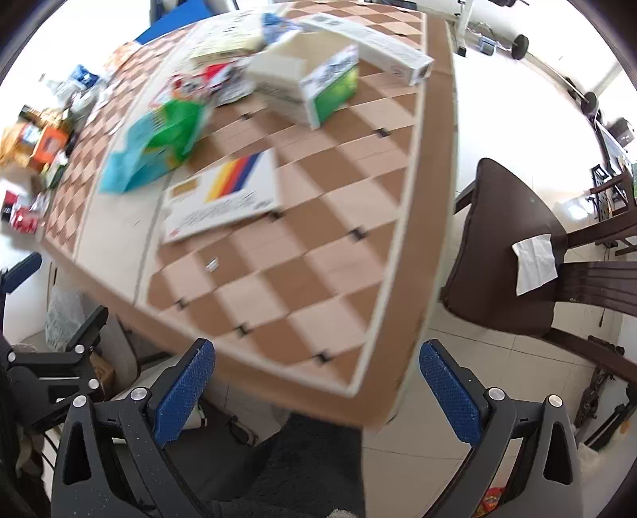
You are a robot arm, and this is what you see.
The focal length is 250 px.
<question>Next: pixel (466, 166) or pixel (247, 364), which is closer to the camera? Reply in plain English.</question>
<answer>Comparing how far pixel (466, 166) and pixel (247, 364) are from the camera, the nearer is pixel (247, 364).</answer>
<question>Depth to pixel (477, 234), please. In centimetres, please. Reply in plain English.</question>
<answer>Along the camera's viewing axis, pixel (477, 234) is 51.2 cm out.</answer>
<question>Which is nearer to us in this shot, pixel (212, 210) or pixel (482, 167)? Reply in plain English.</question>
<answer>Of pixel (212, 210) and pixel (482, 167), the lower depth value goes to pixel (212, 210).</answer>
